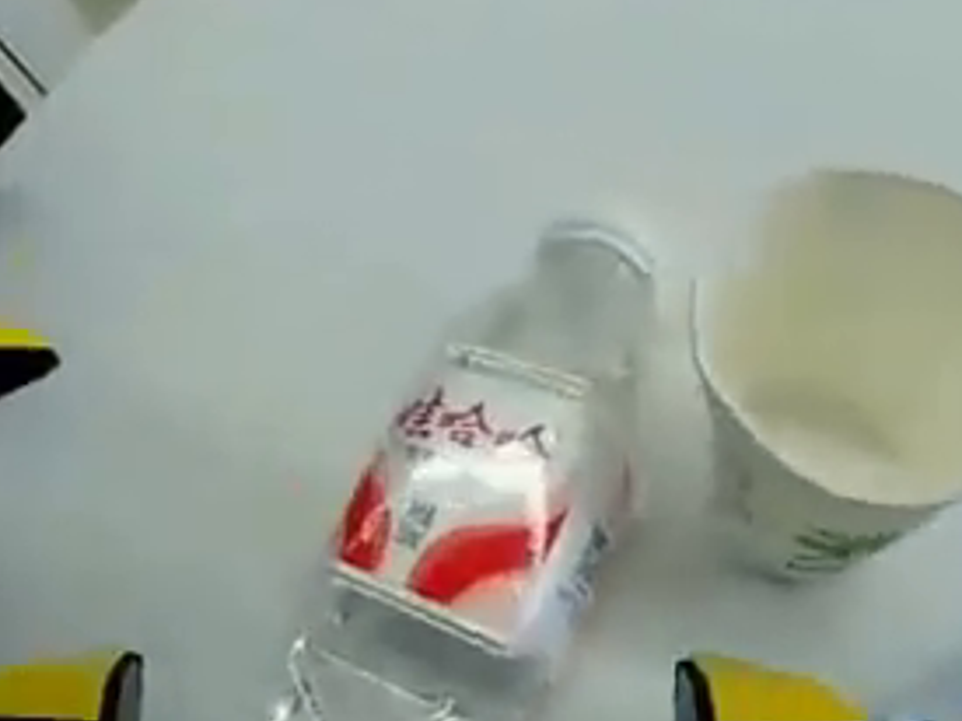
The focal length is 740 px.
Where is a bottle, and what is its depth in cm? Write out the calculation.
Location: (491, 502)
Edge pixels: (351, 495), (585, 605)
Span in the image = √((585 - 351)² + (605 - 495)²) = 259 px
Real span ≈ 5.1 cm
Depth = focal length · real span / span in the image = 740 · 5.1 / 259 = 14.6 cm
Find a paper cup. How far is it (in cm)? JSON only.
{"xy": [879, 362], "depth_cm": 14.5}
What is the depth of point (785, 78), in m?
0.243
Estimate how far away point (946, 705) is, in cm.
11.9
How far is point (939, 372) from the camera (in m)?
0.128
